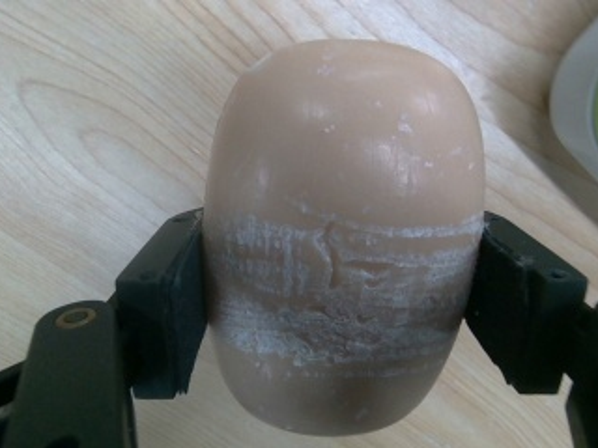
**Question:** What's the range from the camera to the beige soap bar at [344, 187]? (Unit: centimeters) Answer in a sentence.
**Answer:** The beige soap bar at [344, 187] sits about 5.8 centimetres away.

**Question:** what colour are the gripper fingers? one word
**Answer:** Black

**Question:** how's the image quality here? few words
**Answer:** Slightly soft and grainy, but usable

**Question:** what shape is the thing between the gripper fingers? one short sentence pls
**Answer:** It's a rounded, oval-like block with bulging sides.

